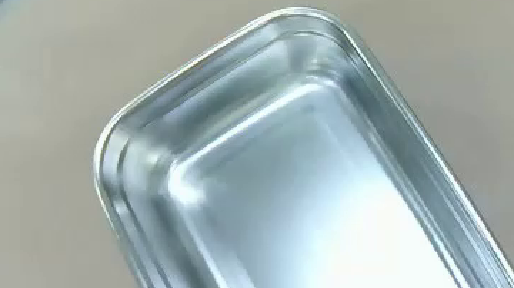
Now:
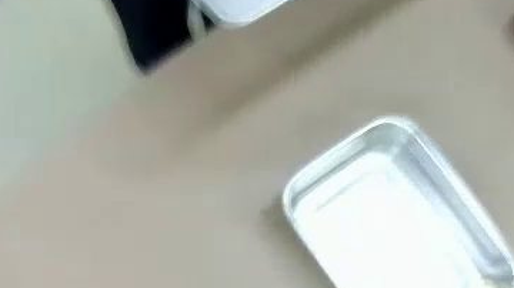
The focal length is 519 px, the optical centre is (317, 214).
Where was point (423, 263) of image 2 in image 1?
[376, 281]
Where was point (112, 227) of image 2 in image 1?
out of view
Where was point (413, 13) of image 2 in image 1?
out of view
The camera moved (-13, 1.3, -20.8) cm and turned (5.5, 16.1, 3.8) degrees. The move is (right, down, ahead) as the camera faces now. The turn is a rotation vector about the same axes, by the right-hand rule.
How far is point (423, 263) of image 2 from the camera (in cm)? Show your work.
Same point in image 1: (376, 281)
Lens distortion: small
Corrected for the turn = (376, 281) rotated by (-5.5, -16.1, -3.8) degrees = (235, 334)
Parallax in x = 235 - 423 = -188 px
Pixels from centre = 235 - 317 = -82 px
Depth = (focal length * move right - pixels from centre * move ahead) / parallax = (519 * (-13) - (-82) * (-20.8)) / (-188) = (-6747 - 1705.6) / (-188) = -8452.6 / (-188) = 45.0 cm
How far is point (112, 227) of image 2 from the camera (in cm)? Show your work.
Same point in image 1: out of view, so can't triangulate
Estimated depth ~ 41.9 cm
